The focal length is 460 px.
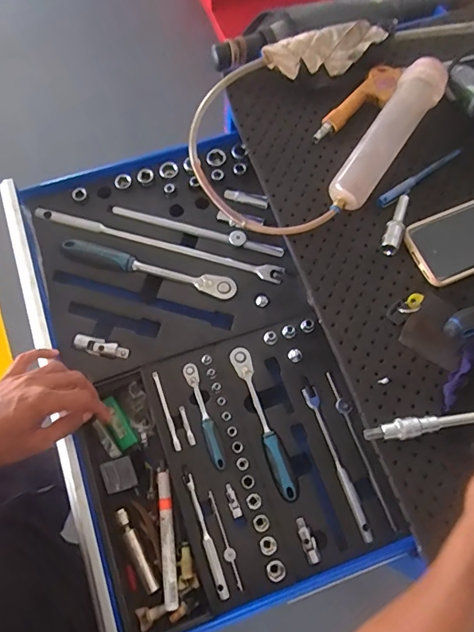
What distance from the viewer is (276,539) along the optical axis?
1.701ft

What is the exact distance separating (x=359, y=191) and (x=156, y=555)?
48.3cm

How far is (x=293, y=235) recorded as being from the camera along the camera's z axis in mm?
560

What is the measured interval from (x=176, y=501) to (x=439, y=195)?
0.50 metres

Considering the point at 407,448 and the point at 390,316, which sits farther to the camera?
the point at 390,316

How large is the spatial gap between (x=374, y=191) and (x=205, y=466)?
392 mm

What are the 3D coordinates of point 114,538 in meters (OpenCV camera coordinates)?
(-0.141, 0.256, 0.535)

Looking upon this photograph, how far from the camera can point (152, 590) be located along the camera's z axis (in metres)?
0.51

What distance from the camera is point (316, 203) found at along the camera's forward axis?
22.85 inches

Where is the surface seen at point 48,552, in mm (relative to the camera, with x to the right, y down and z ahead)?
(-189, 238, 467)

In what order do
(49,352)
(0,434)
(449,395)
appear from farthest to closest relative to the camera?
1. (49,352)
2. (449,395)
3. (0,434)

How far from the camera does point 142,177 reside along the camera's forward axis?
66.8cm

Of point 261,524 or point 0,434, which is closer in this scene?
point 0,434

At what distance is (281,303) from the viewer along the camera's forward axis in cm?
62.1

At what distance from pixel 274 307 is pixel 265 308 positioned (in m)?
0.01

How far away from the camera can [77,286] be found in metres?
0.62

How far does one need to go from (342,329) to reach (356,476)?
0.588ft

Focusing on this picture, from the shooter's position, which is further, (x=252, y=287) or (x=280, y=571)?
(x=252, y=287)

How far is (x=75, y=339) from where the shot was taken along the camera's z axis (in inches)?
23.22

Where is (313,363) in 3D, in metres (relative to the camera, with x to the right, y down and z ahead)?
(0.098, 0.060, 0.592)

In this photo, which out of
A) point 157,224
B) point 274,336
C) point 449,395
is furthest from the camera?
point 157,224

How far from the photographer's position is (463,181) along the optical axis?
23.38 inches

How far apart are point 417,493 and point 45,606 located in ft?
1.17
